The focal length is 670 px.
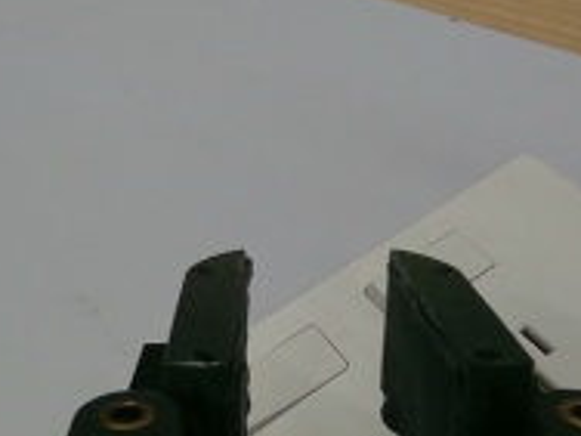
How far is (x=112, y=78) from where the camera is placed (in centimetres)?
26.1

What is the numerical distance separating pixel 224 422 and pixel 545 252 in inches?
4.44

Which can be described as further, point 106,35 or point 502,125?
point 106,35

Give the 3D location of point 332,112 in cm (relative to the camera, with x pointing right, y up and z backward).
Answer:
(1.4, 3.6, -23.7)

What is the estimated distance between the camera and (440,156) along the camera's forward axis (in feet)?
0.72

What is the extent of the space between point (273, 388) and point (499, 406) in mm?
78

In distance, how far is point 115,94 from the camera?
0.833 feet

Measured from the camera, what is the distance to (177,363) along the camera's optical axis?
73 millimetres

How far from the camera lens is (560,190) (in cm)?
17.4

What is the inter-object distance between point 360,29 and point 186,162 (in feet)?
0.30

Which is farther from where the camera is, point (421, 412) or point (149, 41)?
point (149, 41)

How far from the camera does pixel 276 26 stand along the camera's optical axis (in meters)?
0.27

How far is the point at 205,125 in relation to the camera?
23.8 cm

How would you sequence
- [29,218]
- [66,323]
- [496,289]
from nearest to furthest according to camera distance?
[496,289], [66,323], [29,218]

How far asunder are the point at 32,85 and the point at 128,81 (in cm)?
3.9

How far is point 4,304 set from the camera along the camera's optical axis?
7.61 inches

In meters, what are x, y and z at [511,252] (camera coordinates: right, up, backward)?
(0.052, -0.008, -0.163)

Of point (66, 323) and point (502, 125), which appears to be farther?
point (502, 125)

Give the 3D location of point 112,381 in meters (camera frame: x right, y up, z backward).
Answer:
(-0.047, -0.044, -0.174)

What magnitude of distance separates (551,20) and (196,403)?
276mm

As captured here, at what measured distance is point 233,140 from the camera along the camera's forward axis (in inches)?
9.12

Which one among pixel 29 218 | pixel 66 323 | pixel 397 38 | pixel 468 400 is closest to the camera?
pixel 468 400

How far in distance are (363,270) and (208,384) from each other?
9.4 cm
